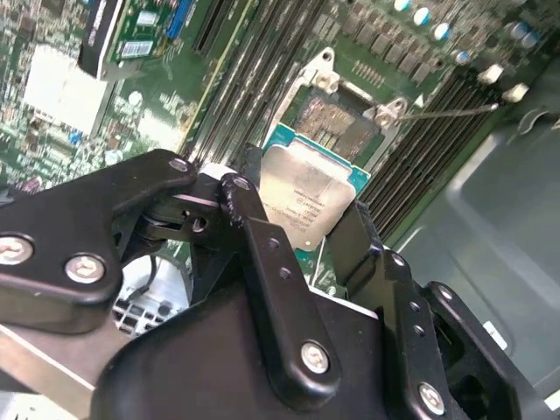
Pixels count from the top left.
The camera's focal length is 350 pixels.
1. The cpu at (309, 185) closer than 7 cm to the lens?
no
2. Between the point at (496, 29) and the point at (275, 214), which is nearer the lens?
the point at (275, 214)
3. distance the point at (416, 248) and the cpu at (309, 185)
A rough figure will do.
14 cm
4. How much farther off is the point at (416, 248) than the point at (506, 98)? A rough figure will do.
4 cm
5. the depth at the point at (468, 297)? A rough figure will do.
18 cm
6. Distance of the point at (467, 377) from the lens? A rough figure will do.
9 cm
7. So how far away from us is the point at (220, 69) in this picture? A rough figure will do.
22 cm
